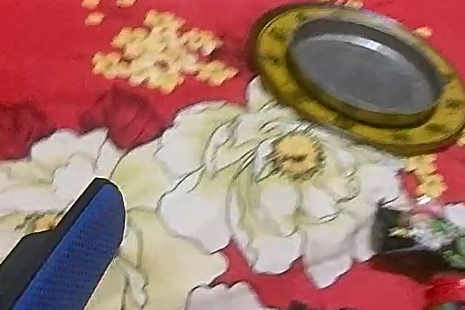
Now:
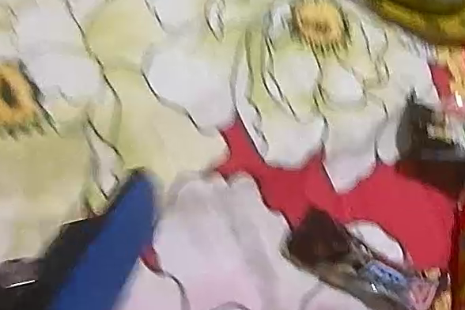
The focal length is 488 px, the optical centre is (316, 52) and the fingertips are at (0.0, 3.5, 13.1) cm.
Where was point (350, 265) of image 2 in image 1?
out of view
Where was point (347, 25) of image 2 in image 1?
[321, 153]
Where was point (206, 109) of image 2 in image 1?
[208, 236]
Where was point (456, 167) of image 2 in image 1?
[422, 257]
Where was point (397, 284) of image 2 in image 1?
out of view
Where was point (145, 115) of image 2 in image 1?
[161, 245]
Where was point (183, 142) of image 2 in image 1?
[193, 262]
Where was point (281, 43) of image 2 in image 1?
[264, 176]
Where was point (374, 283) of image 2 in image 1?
out of view
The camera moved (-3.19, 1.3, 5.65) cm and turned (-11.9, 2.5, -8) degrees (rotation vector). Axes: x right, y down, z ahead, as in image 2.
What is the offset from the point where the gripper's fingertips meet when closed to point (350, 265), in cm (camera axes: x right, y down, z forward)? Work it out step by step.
Match in image 1: out of view, so can't triangulate
Depth by eye ≈ 16.8 cm
Right of the camera ≈ 1.3 cm
Down from the camera ≈ 7.9 cm
Offset = (right, down, depth) - fingertips = (1.3, 7.9, 16.8) - (0.0, 3.5, 13.1) = (1.3, 4.4, 3.7) cm
Would closing now pinch that exact spot? no
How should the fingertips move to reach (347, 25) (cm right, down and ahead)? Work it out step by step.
Match in image 1: (321, 153)
Lens distortion: small
Without the rotation = (321, 153) rotated by (11.9, -2.5, 8) degrees = (293, 49)
Parallax in x = 293 - 347 = -54 px
Pixels from centre = 293 - 316 = -23 px
Depth = (focal length * move right - pixels from centre * move ahead) / parallax = (488 * (-3.19) - (-23) * 5.65) / (-54) = (-1556.72 - (-129.95)) / (-54) = -1426.77 / (-54) = 26.4 cm
Right of the camera = (x - centre x) * depth / focal length = (347 - 316) * 26.4 / 488 = 1.7 cm
Down from the camera = (y - centre y) * depth / focal length = (25 - 52) * 26.4 / 488 = -1.5 cm
Offset = (right, down, depth) - fingertips = (1.7, -1.5, 26.4) - (0.0, 3.5, 13.1) = (1.7, -5.0, 13.3) cm
Would closing now pinch that exact spot? no
